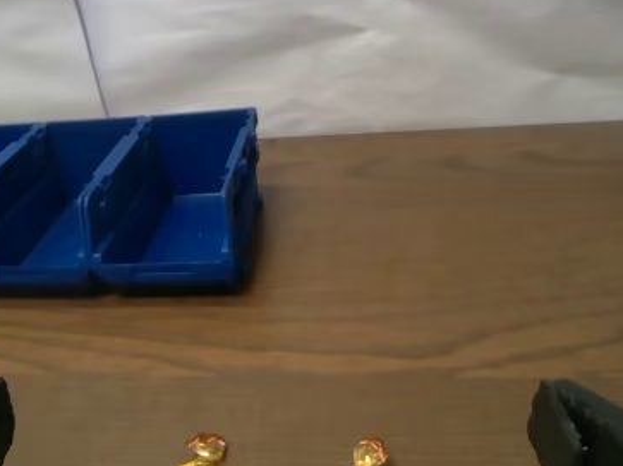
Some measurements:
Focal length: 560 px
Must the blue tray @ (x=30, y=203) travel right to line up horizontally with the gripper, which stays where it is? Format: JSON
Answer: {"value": true}
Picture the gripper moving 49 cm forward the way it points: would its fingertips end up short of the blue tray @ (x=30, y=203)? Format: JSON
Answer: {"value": false}
